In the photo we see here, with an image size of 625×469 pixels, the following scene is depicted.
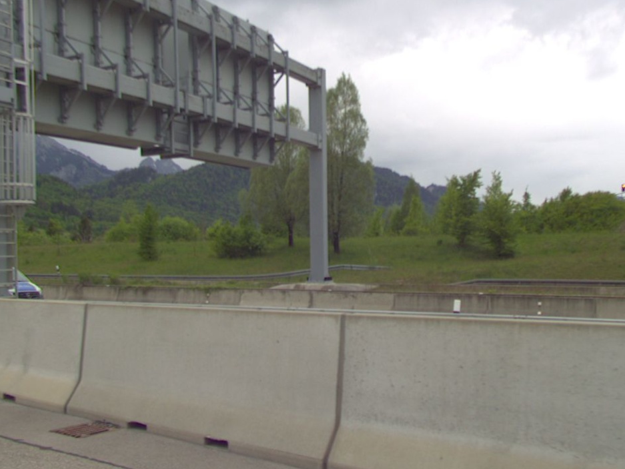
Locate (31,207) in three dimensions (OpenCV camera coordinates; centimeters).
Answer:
(-596, -56, 1421)

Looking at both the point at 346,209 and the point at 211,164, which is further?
the point at 346,209

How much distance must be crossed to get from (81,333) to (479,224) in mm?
49355

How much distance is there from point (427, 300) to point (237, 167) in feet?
27.8

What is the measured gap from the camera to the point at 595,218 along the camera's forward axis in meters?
60.8

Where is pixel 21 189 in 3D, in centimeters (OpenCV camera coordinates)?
(-595, -90, 1370)

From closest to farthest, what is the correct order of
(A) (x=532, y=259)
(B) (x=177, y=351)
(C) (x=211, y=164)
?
(B) (x=177, y=351) < (C) (x=211, y=164) < (A) (x=532, y=259)

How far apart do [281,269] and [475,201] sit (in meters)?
17.6

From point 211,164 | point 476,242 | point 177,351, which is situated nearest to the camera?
point 177,351

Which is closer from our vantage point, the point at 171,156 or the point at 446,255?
the point at 171,156

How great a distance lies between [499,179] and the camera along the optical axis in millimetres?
66362

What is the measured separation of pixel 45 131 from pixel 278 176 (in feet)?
145

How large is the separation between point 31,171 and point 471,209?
4636cm

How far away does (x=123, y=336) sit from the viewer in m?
6.70

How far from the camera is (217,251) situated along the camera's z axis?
61.8 m

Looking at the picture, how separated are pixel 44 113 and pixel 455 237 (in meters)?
44.1

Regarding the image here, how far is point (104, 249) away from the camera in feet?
240

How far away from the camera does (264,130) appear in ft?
77.2

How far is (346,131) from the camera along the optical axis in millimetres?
54591

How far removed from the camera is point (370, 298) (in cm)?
2522

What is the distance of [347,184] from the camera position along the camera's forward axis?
190 ft

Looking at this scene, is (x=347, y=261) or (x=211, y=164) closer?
(x=211, y=164)

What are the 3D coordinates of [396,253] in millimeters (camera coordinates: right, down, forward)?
(7322, 1584, 57854)
